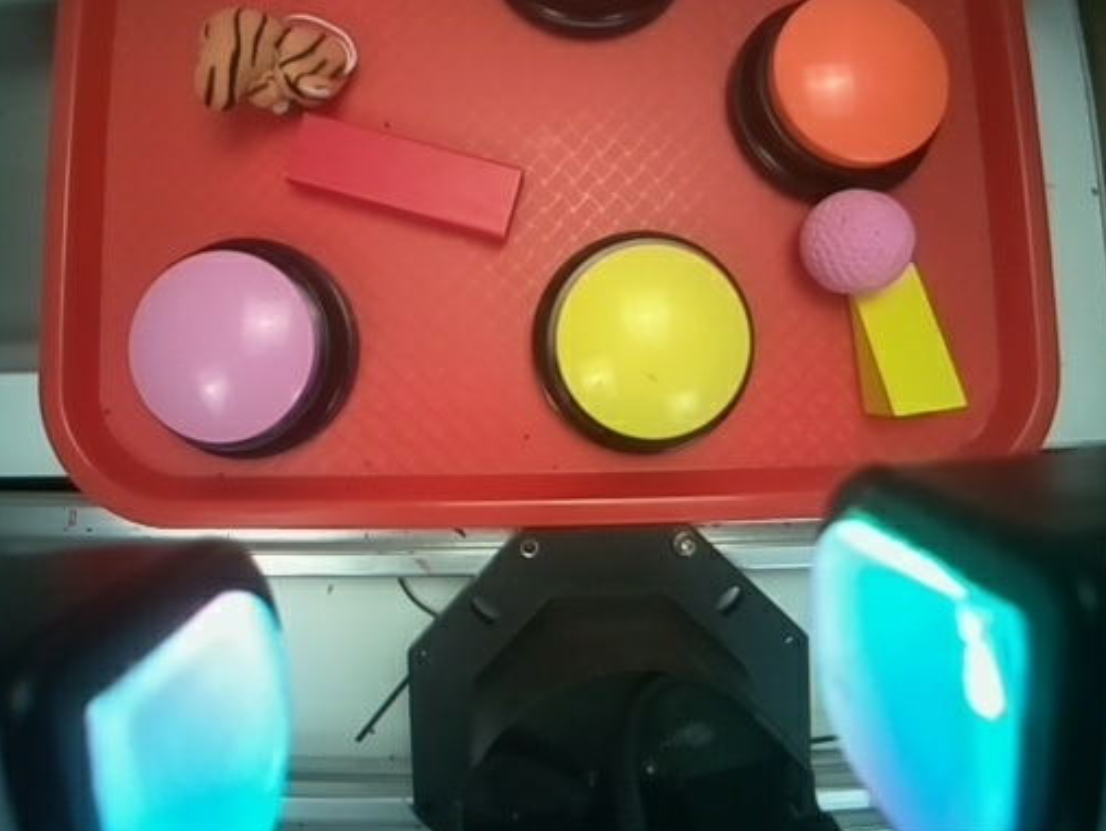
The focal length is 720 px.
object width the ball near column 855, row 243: 4 cm.
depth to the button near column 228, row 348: 26 cm.
